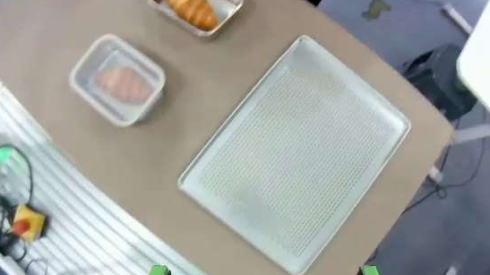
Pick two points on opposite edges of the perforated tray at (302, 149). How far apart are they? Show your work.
Actual span ≈ 30.9 cm
Opposite edges: (237, 106), (357, 203)
Apparent span = √((357 − 237)² + (203 − 106)²) = 154 px
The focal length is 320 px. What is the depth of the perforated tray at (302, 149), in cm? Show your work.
Depth = focal length × actual span / apparent span = 320 × 30.9 / 154 = 64.2 cm
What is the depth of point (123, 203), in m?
0.61
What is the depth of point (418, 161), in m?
0.65
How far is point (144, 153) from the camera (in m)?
0.62
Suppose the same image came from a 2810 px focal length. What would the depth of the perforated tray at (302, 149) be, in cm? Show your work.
Depth = focal length × actual span / apparent span = 2810 × 30.9 / 154 = 563.8 cm
